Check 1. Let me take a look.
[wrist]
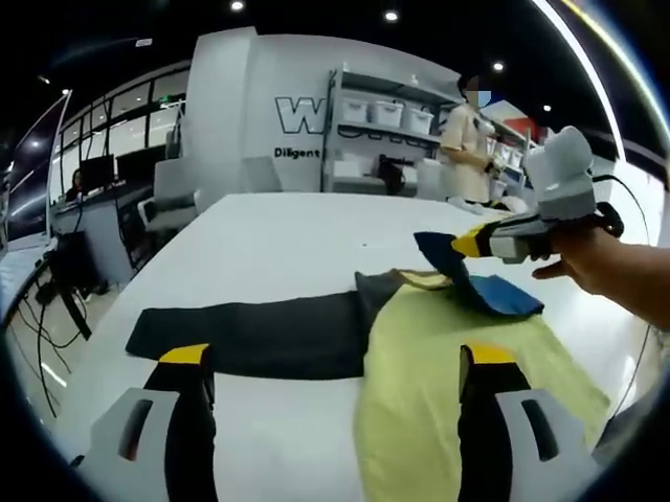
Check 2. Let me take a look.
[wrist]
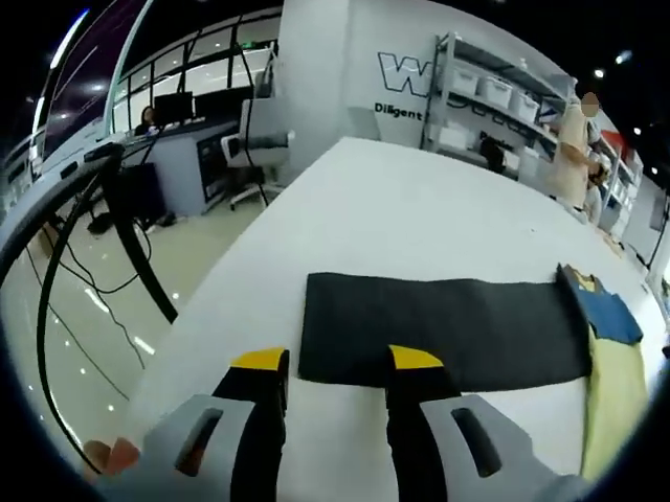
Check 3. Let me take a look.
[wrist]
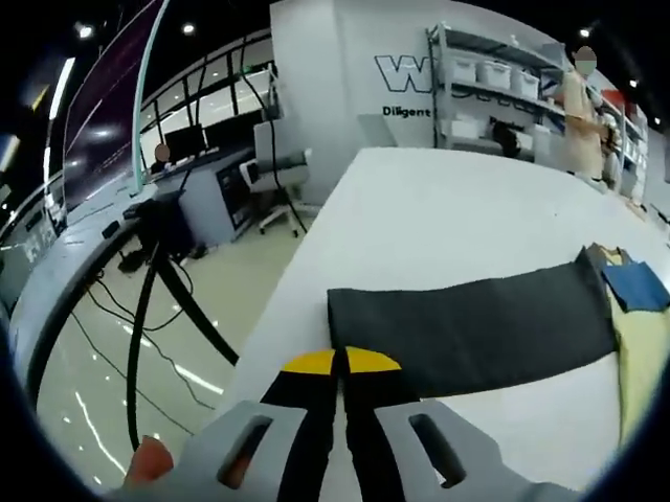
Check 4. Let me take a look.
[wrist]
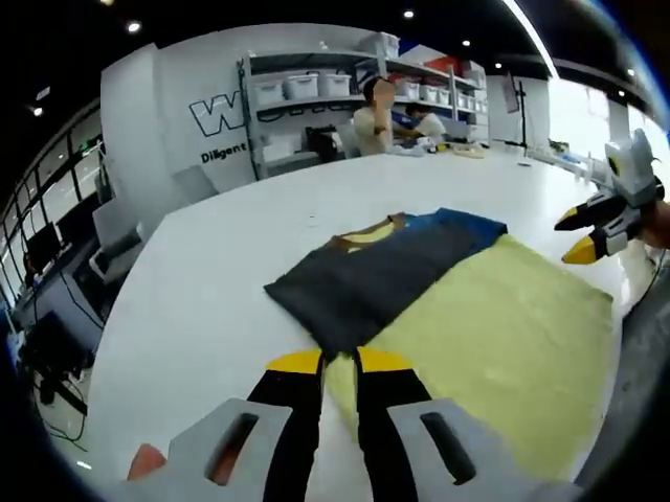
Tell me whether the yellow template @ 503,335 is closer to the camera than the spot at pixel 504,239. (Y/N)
Y.

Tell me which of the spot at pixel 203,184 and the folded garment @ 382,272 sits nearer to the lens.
The folded garment @ 382,272.

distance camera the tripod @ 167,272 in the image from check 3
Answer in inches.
12.4 inches.

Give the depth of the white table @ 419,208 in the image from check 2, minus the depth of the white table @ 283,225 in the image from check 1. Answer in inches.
-9.8 inches.

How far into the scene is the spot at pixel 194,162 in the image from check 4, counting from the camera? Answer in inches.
75.0 inches.

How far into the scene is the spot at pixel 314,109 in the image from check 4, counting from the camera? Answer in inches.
93.0 inches.

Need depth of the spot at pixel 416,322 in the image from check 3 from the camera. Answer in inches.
6.6 inches.

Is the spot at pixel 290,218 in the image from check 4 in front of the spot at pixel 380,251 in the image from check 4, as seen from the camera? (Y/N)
N.

